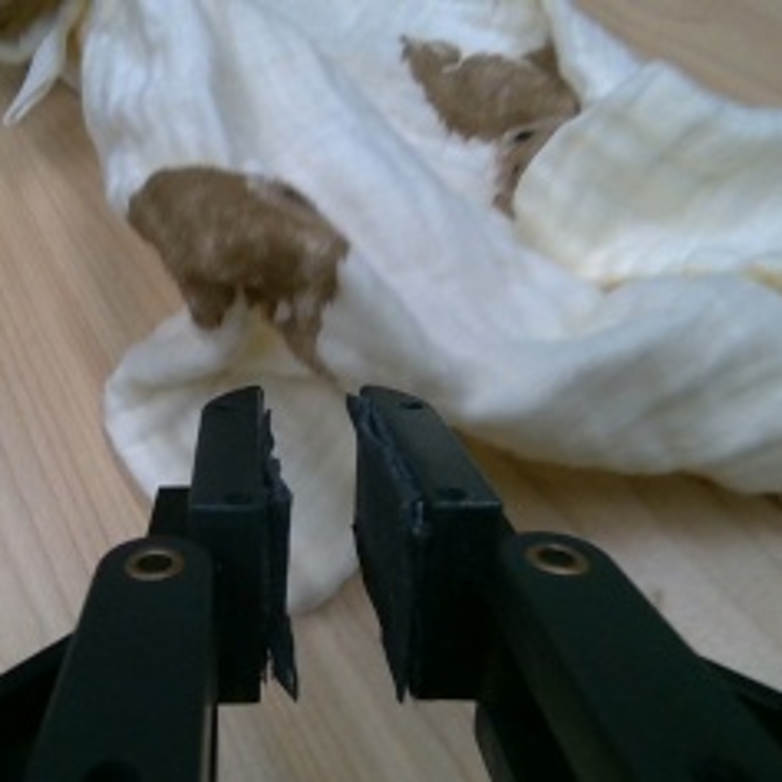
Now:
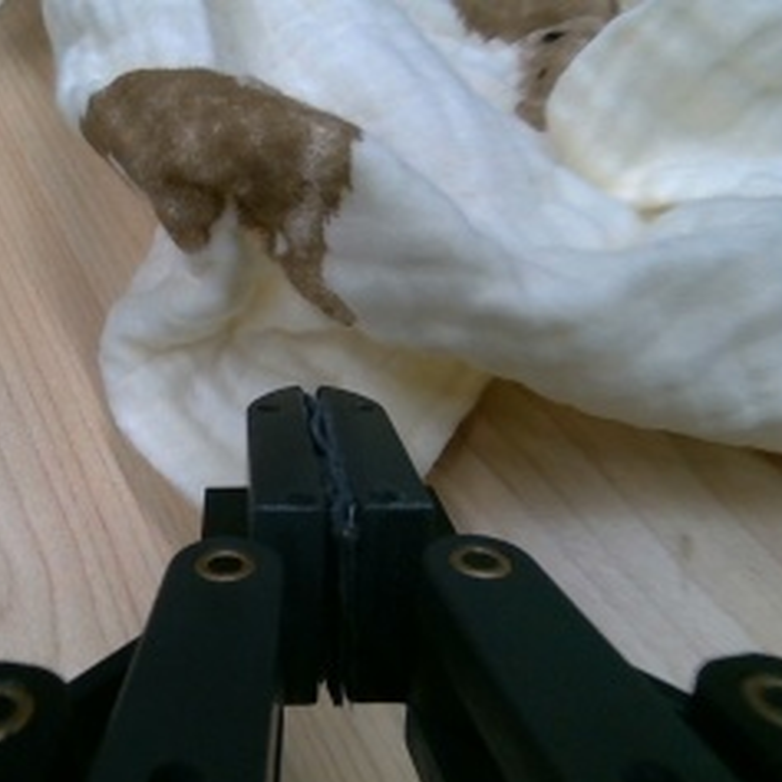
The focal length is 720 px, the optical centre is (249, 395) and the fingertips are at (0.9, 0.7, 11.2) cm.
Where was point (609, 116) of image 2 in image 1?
[568, 206]
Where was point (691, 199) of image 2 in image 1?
[645, 275]
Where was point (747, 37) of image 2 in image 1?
[680, 136]
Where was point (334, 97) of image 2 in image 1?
[325, 188]
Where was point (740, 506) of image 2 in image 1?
[681, 530]
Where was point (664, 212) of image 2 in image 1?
[615, 289]
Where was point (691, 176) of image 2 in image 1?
[646, 254]
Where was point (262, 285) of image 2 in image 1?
[260, 338]
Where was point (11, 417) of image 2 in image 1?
[43, 490]
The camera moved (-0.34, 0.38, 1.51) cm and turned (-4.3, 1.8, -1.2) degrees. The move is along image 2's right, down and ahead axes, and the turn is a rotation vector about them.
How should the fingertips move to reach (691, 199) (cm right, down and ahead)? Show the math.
Match in image 1: (645, 275)
Lens distortion: small
With the camera's turn undone = (645, 275) rotated by (4.3, -1.8, 1.2) degrees = (625, 229)
Shift in x = 625 - 691 = -66 px
Pixels from centre = 625 - 249 = 376 px
Depth = (focal length × move right - pixels from centre × move ahead) / shift = (720 × (-0.34) - 376 × 1.51) / (-66) = (-244.8 - 567.76) / (-66) = -812.56 / (-66) = 12.3 cm
Right of the camera = (x - centre x) × depth / focal length = (691 - 249) × 12.3 / 720 = 7.6 cm
Down from the camera = (y - centre y) × depth / focal length = (199 - 395) × 12.3 / 720 = -3.3 cm
Offset = (right, down, depth) - fingertips = (7.6, -3.3, 12.3) - (0.9, 0.7, 11.2) = (6.7, -4.0, 1.1) cm
If I closed now, would that point be between the fingertips? no
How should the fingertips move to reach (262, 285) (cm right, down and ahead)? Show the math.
Match in image 1: (260, 338)
Lens distortion: small
With the camera's turn undone = (260, 338) rotated by (4.3, -1.8, 1.2) degrees = (239, 283)
Shift in x = 239 - 262 = -23 px
Pixels from centre = 239 - 249 = -10 px
Depth = (focal length × move right - pixels from centre × move ahead) / shift = (720 × (-0.34) - (-10) × 1.51) / (-23) = (-244.8 - (-15.1)) / (-23) = -229.7 / (-23) = 10.0 cm
Right of the camera = (x - centre x) × depth / focal length = (262 - 249) × 10.0 / 720 = 0.2 cm
Down from the camera = (y - centre y) × depth / focal length = (285 - 395) × 10.0 / 720 = -1.5 cm
Offset = (right, down, depth) - fingertips = (0.2, -1.5, 10.0) - (0.9, 0.7, 11.2) = (-0.7, -2.2, -1.2) cm
If I closed now, would that point be between the fingertips? no
